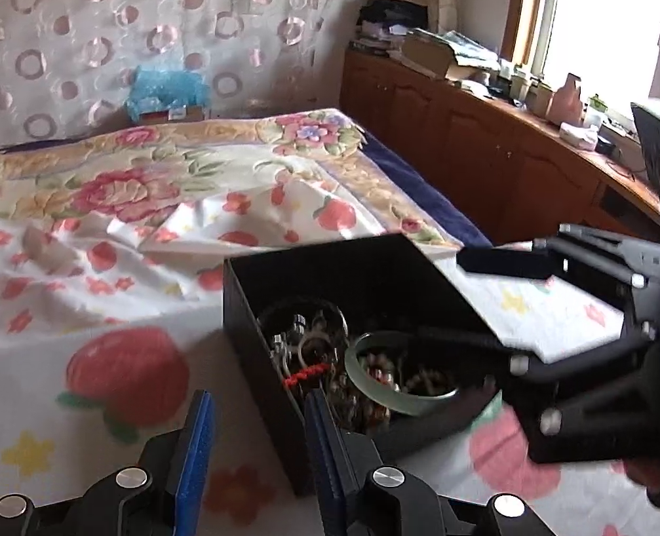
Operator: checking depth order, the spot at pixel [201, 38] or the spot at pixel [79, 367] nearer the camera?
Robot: The spot at pixel [79, 367] is closer.
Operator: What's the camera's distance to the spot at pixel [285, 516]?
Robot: About 16.7 centimeters from the camera.
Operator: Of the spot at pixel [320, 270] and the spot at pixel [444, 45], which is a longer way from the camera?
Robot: The spot at pixel [444, 45], it's more distant.
